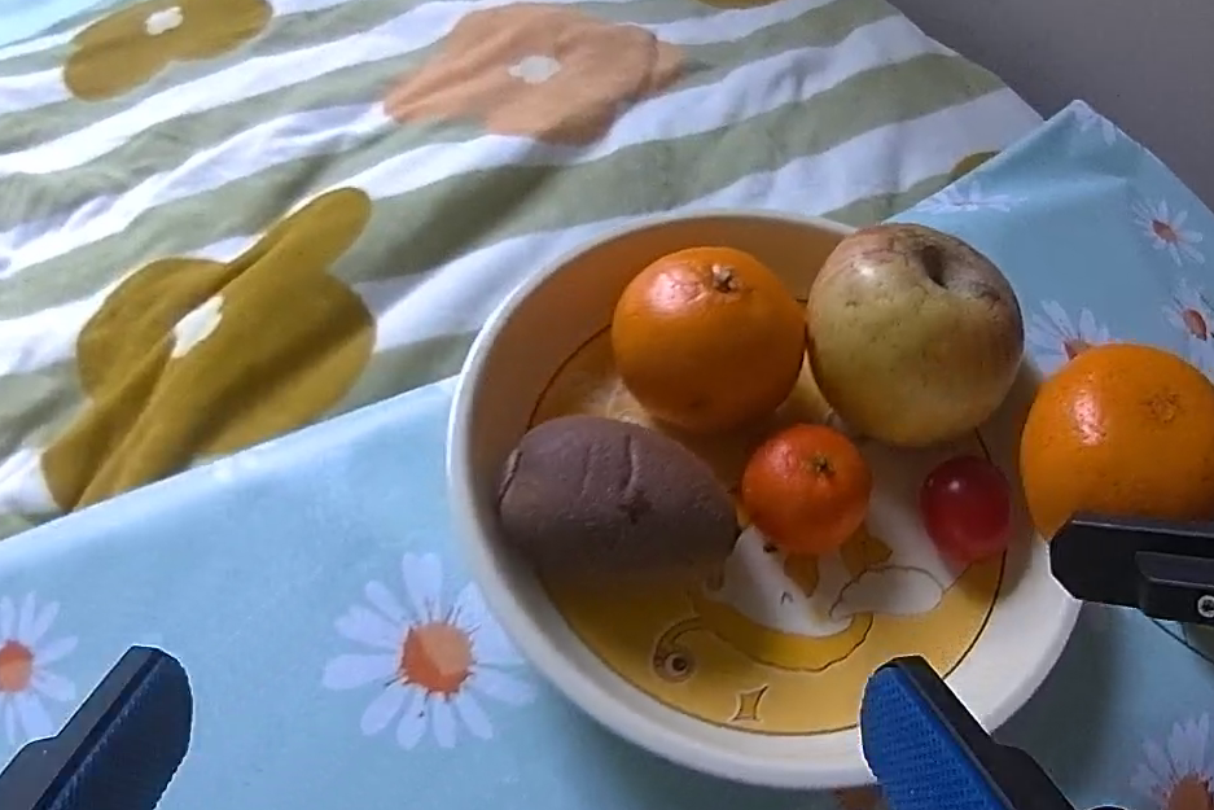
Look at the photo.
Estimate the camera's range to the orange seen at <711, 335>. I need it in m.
0.22 m

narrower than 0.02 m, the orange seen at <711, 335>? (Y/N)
N

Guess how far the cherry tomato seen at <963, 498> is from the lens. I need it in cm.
21 cm

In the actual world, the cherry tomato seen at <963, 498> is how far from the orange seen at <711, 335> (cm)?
9 cm

